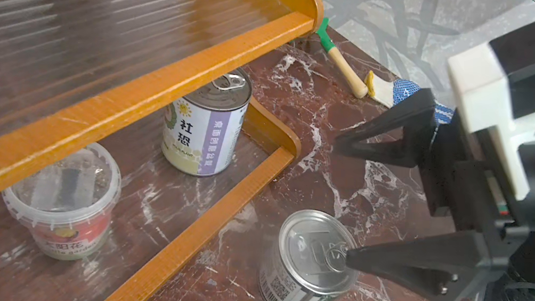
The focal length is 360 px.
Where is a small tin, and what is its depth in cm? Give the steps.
Position in the image: (303, 271)
Edges: (271, 247), (347, 290)
Size in pixels = sqrt((347 - 271)^2 + (290 - 247)^2) = 87 px
Actual size ≈ 6.9 cm
Depth = focal length * actual size / size in pixels = 360 * 6.9 / 87 = 28.6 cm
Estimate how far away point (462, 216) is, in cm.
22.7
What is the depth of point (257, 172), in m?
0.381
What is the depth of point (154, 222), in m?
0.334
